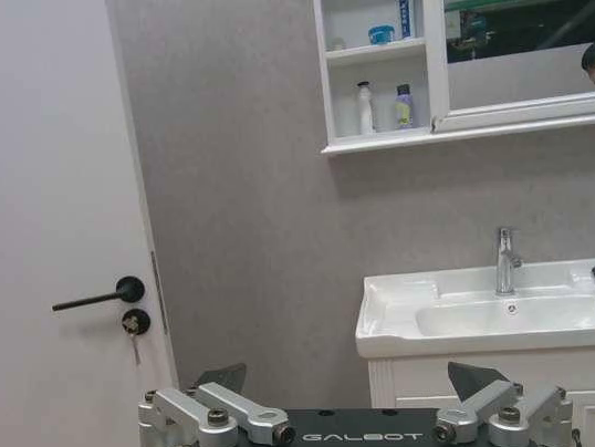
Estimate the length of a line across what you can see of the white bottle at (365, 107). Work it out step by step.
Physical size ~ 14.3 cm
Edges: (363, 82), (368, 134)
Size in pixels = sqrt((368 - 363)**2 + (134 - 82)**2) = 52 px
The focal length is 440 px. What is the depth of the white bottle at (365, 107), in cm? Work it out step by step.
Distance from the camera = focal length * physical size / size in pixels = 440 * 14.3 / 52 = 121.0 cm
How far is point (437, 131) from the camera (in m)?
1.11
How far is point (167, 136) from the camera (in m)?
1.32
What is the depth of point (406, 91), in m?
1.15
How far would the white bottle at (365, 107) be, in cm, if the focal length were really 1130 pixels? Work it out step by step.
Distance from the camera = focal length * physical size / size in pixels = 1130 * 14.3 / 52 = 310.8 cm
